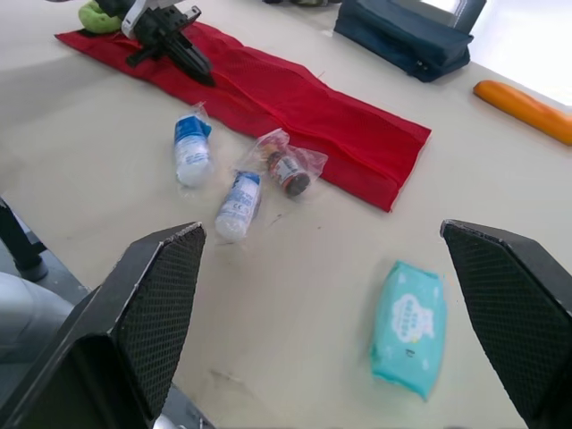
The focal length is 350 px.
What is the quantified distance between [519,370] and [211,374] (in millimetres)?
197

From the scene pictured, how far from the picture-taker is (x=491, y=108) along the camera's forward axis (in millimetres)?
569

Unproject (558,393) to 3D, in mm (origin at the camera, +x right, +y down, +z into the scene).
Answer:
(48, 32, 61)

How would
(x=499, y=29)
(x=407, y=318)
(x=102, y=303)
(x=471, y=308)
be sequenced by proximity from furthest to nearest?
(x=499, y=29)
(x=407, y=318)
(x=471, y=308)
(x=102, y=303)

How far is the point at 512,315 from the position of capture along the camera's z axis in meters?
0.071

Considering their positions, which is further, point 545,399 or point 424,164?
point 424,164

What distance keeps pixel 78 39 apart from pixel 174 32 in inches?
5.83

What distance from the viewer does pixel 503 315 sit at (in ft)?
0.242

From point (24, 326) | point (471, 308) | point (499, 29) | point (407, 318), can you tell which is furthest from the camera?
point (499, 29)

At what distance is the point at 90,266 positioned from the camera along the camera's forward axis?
10.24 inches

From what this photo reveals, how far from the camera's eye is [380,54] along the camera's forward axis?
2.011ft

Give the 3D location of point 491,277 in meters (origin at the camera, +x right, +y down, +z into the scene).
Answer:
(0.047, 0.014, 0.079)

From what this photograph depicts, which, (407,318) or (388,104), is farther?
(388,104)

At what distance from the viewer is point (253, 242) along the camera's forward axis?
0.979ft

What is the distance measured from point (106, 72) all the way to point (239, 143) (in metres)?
0.205

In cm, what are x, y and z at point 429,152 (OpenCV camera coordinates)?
(18.1, -8.0, 43.7)

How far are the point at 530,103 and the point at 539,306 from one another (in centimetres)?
62.8

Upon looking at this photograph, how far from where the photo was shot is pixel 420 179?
397 mm

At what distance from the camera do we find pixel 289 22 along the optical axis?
64.2 centimetres

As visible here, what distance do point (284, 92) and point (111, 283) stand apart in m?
0.425

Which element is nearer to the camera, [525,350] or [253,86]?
[525,350]

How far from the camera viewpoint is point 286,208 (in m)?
0.330
